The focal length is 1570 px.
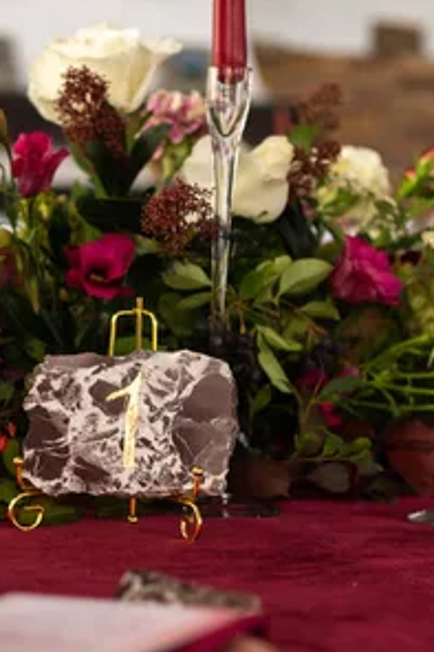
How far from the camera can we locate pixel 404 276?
116 cm

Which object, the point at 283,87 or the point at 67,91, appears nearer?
the point at 67,91

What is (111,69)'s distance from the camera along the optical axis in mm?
1018

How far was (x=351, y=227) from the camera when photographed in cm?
127

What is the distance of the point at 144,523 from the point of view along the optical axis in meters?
0.93

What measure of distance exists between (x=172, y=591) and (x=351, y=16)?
427 cm

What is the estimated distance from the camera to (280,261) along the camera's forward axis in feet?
3.35

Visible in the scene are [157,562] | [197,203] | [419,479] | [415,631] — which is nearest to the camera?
[415,631]

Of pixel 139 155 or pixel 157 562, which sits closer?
pixel 157 562

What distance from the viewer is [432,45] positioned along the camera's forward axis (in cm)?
482

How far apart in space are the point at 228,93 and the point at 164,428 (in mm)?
220

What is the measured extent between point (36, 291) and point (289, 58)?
366cm

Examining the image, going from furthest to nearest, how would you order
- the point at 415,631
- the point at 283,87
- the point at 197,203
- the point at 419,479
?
1. the point at 283,87
2. the point at 419,479
3. the point at 197,203
4. the point at 415,631

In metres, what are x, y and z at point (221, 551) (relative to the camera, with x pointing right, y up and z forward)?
(0.00, -0.12, 0.82)

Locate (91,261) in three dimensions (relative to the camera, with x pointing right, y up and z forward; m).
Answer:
(-0.08, 0.04, 0.97)

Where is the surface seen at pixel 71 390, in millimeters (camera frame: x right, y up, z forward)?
(-81, -36, 876)

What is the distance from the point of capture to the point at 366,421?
3.58 ft

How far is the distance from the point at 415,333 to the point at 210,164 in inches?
8.2

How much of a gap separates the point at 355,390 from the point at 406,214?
7.7 inches

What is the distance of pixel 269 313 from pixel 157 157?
19cm

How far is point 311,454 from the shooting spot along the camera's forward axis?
1021 millimetres

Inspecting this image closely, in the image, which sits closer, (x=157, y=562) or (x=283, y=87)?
(x=157, y=562)

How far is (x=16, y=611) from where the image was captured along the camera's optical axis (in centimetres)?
48
